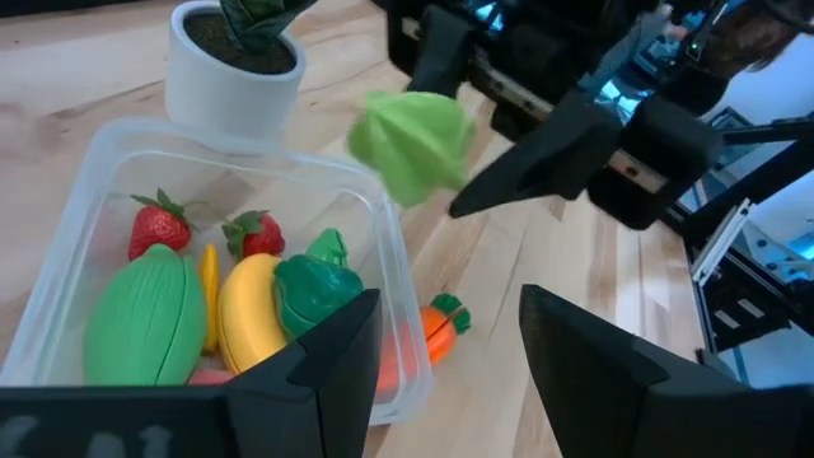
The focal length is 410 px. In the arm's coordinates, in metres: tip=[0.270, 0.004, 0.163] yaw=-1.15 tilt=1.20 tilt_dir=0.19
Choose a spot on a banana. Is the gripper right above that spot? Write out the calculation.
Banana: pixel (252, 339)
Where the gripper would land: below the picture
Gap right in the picture ≈ -0.031 m
Gap up in the picture ≈ 0.049 m
Picture right, in the arm's axes = (cos(yaw), sin(yaw)) = (cos(-1.15), sin(-1.15)) = (0.408, -0.913)
Picture up, in the arm's axes = (-sin(yaw), cos(yaw)) = (0.913, 0.408)
Move = gap right · picture right + gap up · picture up = -0.031 · (0.408, -0.913) + 0.049 · (0.913, 0.408) = (0.032, 0.048) m
Goal = tip + move = (0.270, 0.004) + (0.032, 0.048) = (0.302, 0.052) m
Length of the move = √(0.032² + 0.048²) = 0.058 m
Lined up (within 0.02 m)? 0.058 ≥ 0.02, so no
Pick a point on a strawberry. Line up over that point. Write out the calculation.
Strawberry: pixel (252, 233)
Where the gripper would land: below the picture
Gap right in the picture ≈ -0.049 m
Gap up in the picture ≈ 0.120 m
Picture right, in the arm's axes = (cos(yaw), sin(yaw)) = (cos(-1.15), sin(-1.15)) = (0.408, -0.913)
Picture up, in the arm's axes = (-sin(yaw), cos(yaw)) = (0.913, 0.408)
Move = gap right · picture right + gap up · picture up = -0.049 · (0.408, -0.913) + 0.120 · (0.913, 0.408) = (0.090, 0.094) m
Goal = tip + move = (0.270, 0.004) + (0.090, 0.094) = (0.360, 0.098) m
Length of the move = √(0.090² + 0.094²) = 0.130 m
Lined up before moving (within 0.02 m)? 0.130 ≥ 0.02, so no
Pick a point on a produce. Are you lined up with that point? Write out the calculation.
Produce: pixel (145, 332)
Where the gripper would land: below the picture
Gap right in the picture ≈ -0.076 m
Gap up in the picture ≈ 0.032 m
Picture right, in the arm's axes = (cos(yaw), sin(yaw)) = (cos(-1.15), sin(-1.15)) = (0.408, -0.913)
Picture up, in the arm's axes = (-sin(yaw), cos(yaw)) = (0.913, 0.408)
Move = gap right · picture right + gap up · picture up = -0.076 · (0.408, -0.913) + 0.032 · (0.913, 0.408) = (-0.002, 0.082) m
Goal = tip + move = (0.270, 0.004) + (-0.002, 0.082) = (0.268, 0.086) m
Length of the move = √((-0.002)² + 0.082²) = 0.082 m
Lined up (within 0.02 m)? 0.082 ≥ 0.02, so no
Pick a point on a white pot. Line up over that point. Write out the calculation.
White pot: pixel (230, 101)
Where the gripper would land: below the picture
Gap right in the picture ≈ -0.096 m
Gap up in the picture ≈ 0.208 m
Picture right, in the arm's axes = (cos(yaw), sin(yaw)) = (cos(-1.15), sin(-1.15)) = (0.408, -0.913)
Picture up, in the arm's axes = (-sin(yaw), cos(yaw)) = (0.913, 0.408)
Move = gap right · picture right + gap up · picture up = -0.096 · (0.408, -0.913) + 0.208 · (0.913, 0.408) = (0.151, 0.173) m
Goal = tip + move = (0.270, 0.004) + (0.151, 0.173) = (0.421, 0.177) m
Length of the move = √(0.151² + 0.173²) = 0.230 m
Lined up before moving (within 0.02 m)? 0.230 ≥ 0.02, so no
